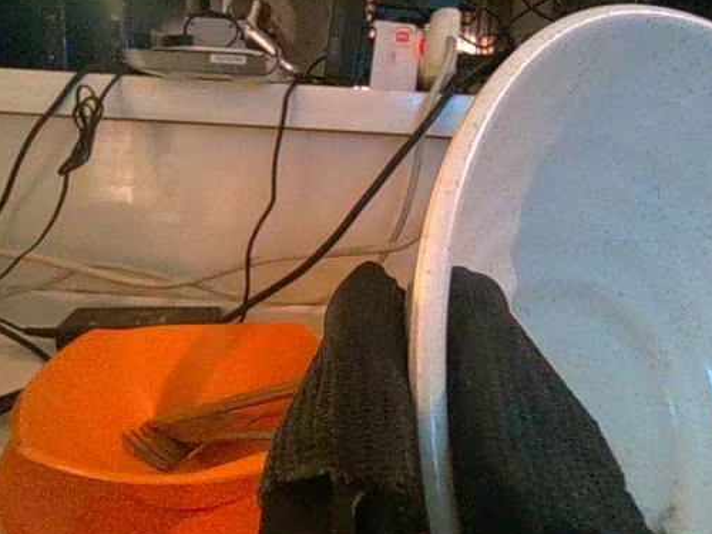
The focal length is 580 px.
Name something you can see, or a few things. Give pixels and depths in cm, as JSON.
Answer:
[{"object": "fork", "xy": [197, 430], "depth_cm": 36.5}, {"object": "orange bowl", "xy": [77, 406], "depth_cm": 34.7}]

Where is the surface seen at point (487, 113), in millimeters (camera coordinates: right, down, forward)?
(19, -22, 82)

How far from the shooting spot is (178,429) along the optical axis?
1.214ft

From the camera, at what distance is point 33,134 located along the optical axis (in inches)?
19.92

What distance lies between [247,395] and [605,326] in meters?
0.27

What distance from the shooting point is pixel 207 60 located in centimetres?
44.3

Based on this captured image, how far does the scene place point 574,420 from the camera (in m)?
0.06

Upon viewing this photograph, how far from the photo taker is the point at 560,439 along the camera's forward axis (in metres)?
0.06

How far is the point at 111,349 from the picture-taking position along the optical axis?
389mm

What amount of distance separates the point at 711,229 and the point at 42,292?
54.5cm

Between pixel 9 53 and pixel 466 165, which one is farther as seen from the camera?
pixel 9 53

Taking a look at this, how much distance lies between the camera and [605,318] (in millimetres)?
151

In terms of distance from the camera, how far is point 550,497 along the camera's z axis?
5.6cm

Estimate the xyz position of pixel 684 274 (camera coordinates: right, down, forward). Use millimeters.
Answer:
(89, 2, 154)

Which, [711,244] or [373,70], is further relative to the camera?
[373,70]

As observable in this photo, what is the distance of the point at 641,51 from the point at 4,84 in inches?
20.81

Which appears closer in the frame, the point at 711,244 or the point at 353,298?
the point at 353,298

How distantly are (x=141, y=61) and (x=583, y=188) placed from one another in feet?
1.34
